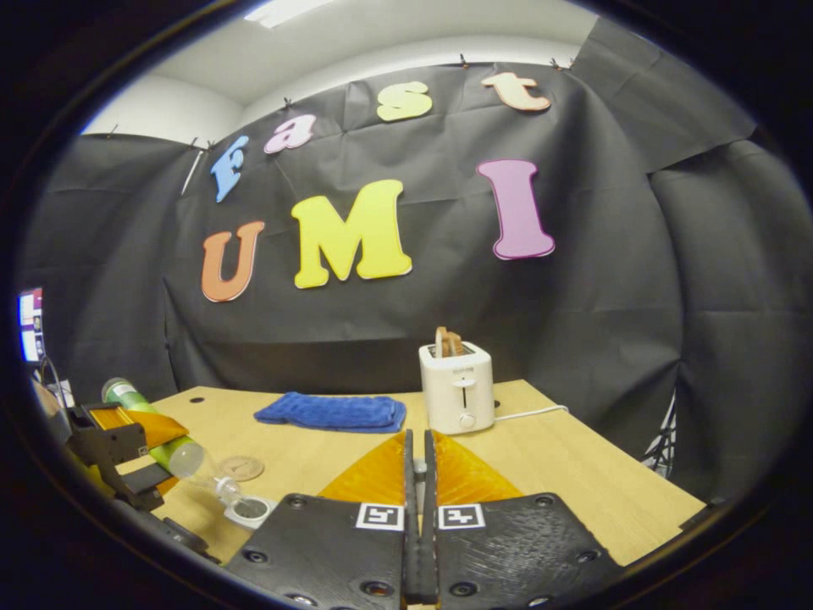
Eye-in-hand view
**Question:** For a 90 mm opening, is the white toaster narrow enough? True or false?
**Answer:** False

